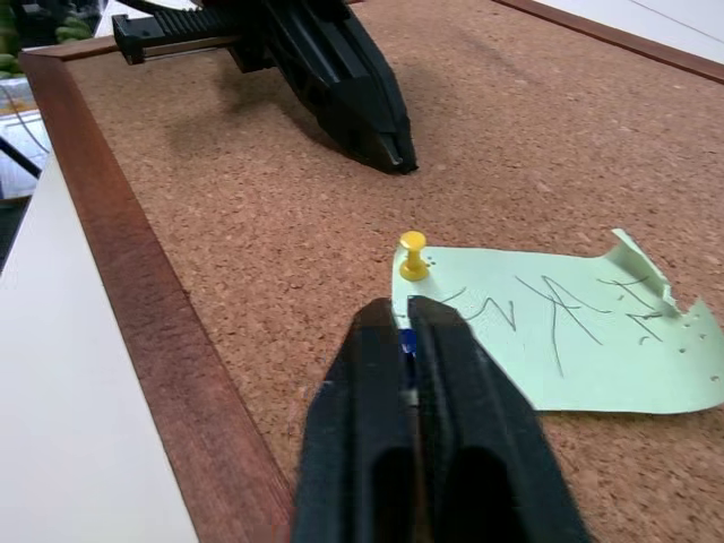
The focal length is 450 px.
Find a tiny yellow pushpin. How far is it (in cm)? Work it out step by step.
Position in the image: (413, 257)
Edge pixels: (414, 231), (414, 281)
Span in the image = 281 − 231 = 50 px
True span ≈ 1.4 cm
Distance from the camera = focal length × true span / span in the image = 450 × 1.4 / 50 = 12.6 cm
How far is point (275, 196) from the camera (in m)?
0.149
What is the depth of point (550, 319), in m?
0.110
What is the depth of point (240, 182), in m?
0.154
